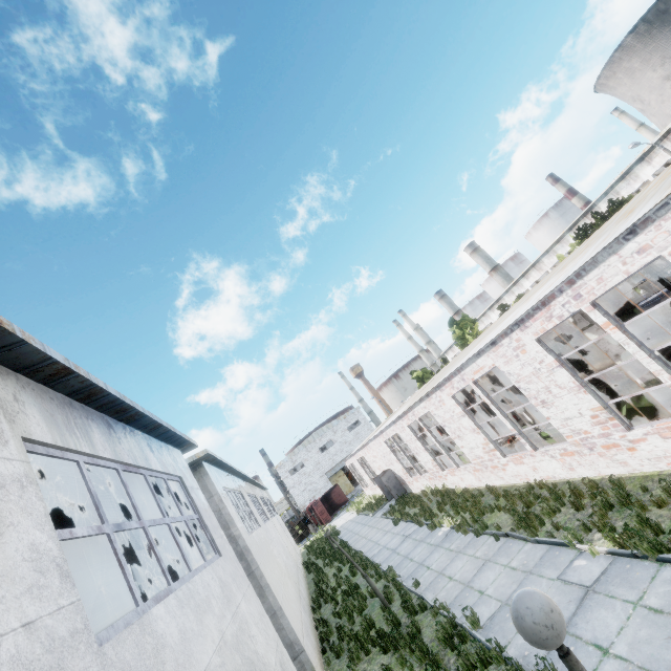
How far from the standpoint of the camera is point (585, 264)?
748cm

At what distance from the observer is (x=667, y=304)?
1881 centimetres

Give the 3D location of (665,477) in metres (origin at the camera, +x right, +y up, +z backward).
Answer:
(7.99, -3.44, -8.12)

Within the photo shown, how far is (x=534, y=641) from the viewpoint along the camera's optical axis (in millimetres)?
2111

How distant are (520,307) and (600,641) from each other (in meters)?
8.78

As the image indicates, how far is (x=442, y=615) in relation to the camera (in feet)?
28.4

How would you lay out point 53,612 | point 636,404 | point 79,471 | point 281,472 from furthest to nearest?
point 281,472 → point 636,404 → point 79,471 → point 53,612

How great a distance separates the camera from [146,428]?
24.1 ft

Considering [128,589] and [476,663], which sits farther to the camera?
[476,663]

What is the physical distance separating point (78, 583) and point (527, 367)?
43.8ft

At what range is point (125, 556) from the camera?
8.51 m

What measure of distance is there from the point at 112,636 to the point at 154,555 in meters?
1.91

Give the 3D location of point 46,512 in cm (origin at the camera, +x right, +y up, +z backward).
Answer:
(-270, -165, -314)

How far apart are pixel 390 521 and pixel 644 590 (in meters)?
18.7

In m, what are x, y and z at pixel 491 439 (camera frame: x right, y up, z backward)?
(6.50, -4.36, -14.02)

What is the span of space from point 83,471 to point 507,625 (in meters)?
9.05

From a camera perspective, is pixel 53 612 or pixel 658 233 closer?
pixel 53 612

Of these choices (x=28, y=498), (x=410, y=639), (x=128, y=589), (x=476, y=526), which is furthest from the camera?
(x=476, y=526)

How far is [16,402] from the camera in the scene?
368 centimetres

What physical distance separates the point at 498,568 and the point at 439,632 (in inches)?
98.9

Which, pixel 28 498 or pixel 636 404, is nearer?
pixel 28 498

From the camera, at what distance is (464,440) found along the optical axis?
15.6m

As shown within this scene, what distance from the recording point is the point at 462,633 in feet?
26.0
